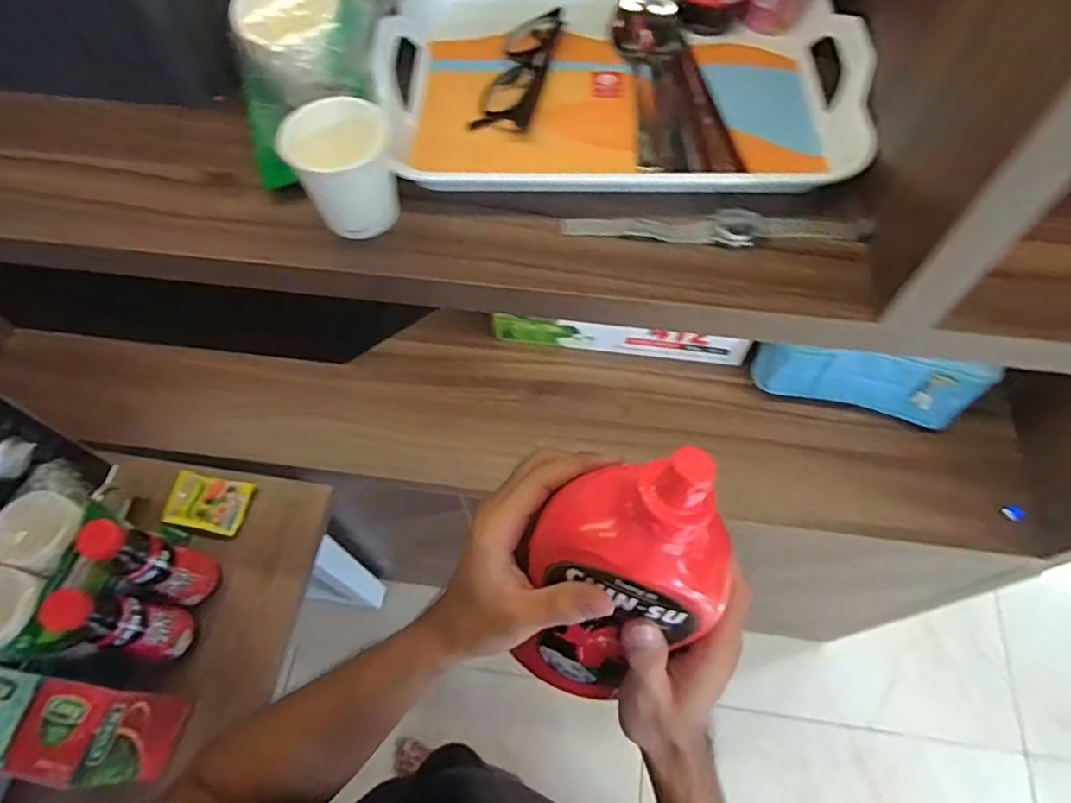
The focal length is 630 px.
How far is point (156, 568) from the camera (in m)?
0.627
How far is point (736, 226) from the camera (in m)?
0.441
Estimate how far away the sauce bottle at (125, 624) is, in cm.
63.0
